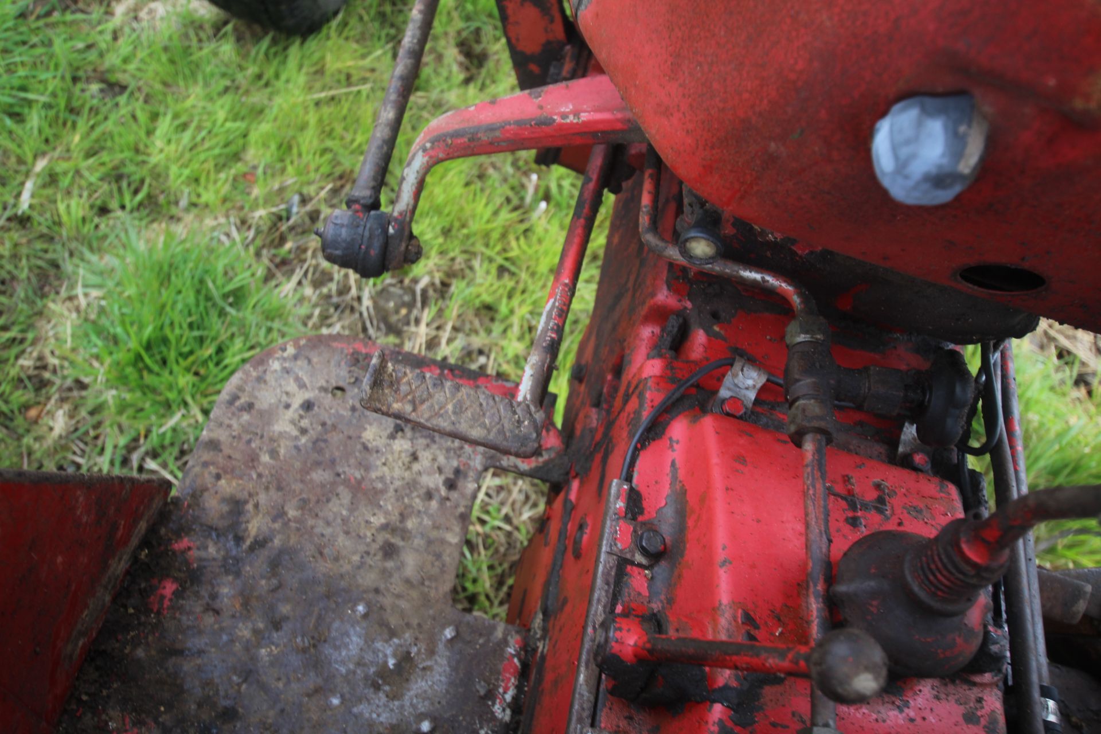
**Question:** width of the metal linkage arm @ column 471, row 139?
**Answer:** Approximately 0.043 m

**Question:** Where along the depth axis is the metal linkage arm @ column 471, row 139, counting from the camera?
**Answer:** Approximately 0.820 m

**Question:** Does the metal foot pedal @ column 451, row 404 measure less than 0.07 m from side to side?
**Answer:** Yes

